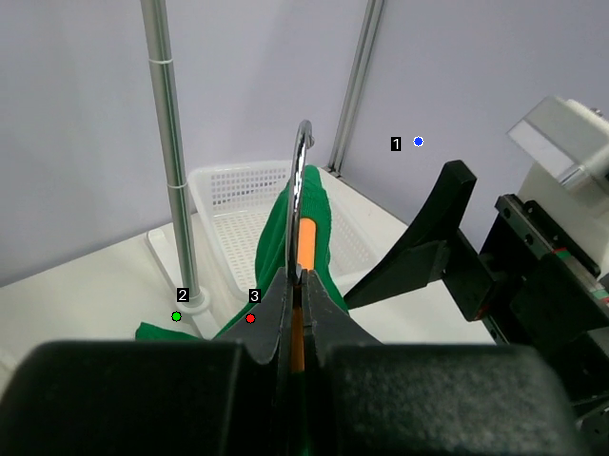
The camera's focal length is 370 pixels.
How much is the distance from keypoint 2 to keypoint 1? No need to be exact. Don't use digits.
Sixty-five centimetres
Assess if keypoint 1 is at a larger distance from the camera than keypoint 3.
Yes
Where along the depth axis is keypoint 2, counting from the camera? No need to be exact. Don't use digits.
Fifty-nine centimetres
